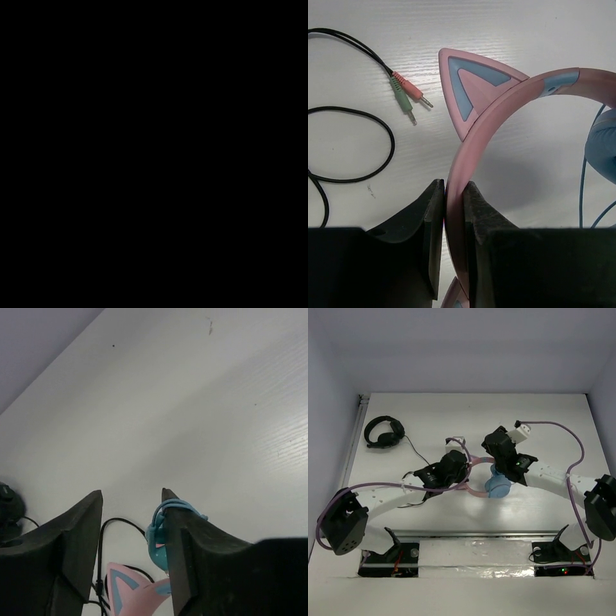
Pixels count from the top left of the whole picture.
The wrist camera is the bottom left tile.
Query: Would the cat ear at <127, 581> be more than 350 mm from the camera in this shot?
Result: No.
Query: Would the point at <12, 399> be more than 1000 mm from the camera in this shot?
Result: No.
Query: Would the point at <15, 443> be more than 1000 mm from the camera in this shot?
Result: No.
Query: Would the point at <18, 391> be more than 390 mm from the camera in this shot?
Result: Yes.
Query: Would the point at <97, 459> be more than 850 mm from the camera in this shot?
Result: No.
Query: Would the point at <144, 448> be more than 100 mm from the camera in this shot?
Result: Yes.
